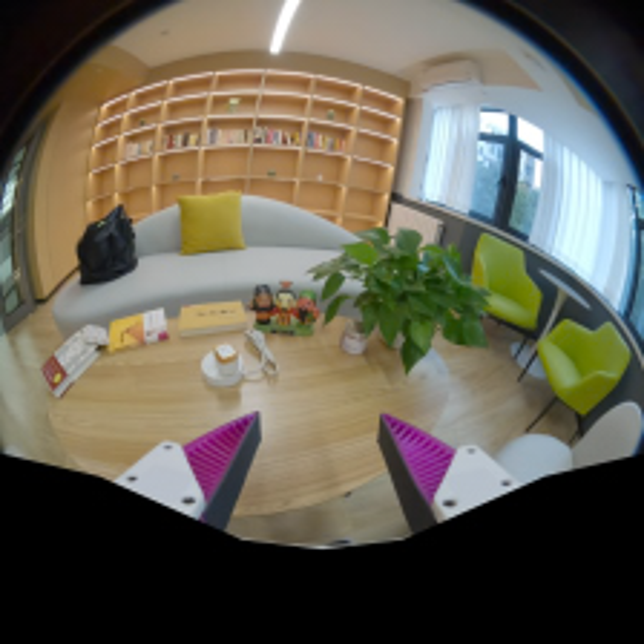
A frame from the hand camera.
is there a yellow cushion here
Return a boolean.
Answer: True
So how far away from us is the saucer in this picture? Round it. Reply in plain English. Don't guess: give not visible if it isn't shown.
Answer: About 0.5 m.
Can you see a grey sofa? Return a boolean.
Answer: True
